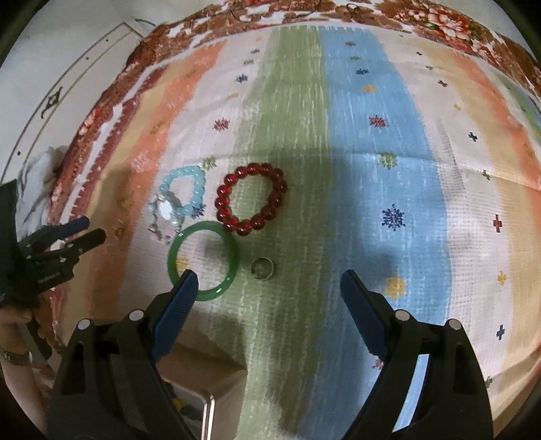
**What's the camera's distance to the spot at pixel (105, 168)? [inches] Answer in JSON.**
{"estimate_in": 11.7}

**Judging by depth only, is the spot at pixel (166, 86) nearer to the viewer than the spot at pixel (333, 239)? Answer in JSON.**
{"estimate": false}

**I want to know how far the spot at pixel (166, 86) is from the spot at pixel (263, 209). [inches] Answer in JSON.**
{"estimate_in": 15.4}

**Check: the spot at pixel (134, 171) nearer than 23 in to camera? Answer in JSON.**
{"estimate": true}

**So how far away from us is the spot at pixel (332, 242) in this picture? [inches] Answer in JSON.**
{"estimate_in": 6.4}

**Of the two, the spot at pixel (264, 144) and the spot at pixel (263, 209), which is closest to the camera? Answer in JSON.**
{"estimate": "spot at pixel (263, 209)"}

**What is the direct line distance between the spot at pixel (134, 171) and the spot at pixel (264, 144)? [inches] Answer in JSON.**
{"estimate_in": 8.1}

